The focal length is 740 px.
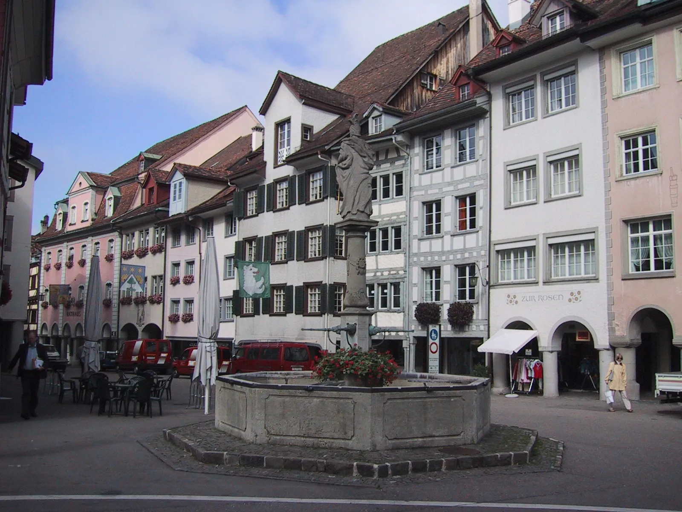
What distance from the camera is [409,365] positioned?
1281 inches

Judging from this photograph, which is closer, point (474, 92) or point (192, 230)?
point (474, 92)

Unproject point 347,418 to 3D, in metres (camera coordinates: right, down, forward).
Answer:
(0.09, 2.31, 10.59)

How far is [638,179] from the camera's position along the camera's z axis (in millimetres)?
24000

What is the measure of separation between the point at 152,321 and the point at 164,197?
863 centimetres

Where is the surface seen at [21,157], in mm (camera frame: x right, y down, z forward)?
(-11067, -3408, 25750)

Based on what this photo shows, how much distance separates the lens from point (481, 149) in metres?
29.8

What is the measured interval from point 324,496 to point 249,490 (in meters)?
0.93

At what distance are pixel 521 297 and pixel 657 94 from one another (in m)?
8.42

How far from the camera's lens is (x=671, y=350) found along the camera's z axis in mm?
25016

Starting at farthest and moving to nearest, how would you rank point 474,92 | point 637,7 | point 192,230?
point 192,230 → point 474,92 → point 637,7

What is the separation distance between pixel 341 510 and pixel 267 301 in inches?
1274

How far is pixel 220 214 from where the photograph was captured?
148 ft

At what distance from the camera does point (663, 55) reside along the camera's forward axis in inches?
933

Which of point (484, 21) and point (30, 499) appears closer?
point (30, 499)

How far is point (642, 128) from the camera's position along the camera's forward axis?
24.1 meters

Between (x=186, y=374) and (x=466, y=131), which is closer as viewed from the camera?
(x=466, y=131)

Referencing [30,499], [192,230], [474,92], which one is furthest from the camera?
[192,230]

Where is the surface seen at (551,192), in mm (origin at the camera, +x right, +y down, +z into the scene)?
(7653, -2298, 26953)

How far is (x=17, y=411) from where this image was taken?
1814 cm

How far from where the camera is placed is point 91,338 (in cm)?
2238

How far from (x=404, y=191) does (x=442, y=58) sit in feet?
31.6

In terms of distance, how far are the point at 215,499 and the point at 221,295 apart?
35553mm
